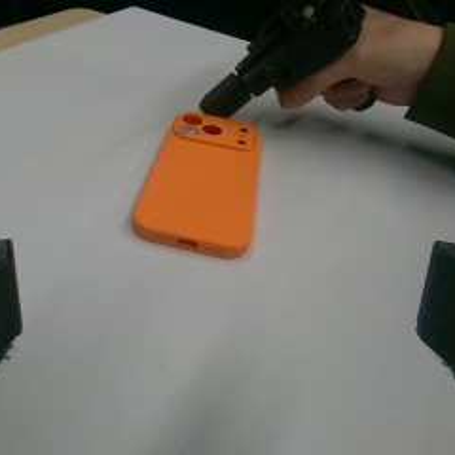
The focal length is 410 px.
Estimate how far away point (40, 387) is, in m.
0.181
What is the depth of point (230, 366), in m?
0.201
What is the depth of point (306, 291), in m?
0.242
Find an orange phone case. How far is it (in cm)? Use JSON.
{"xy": [194, 209], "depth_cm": 26.3}
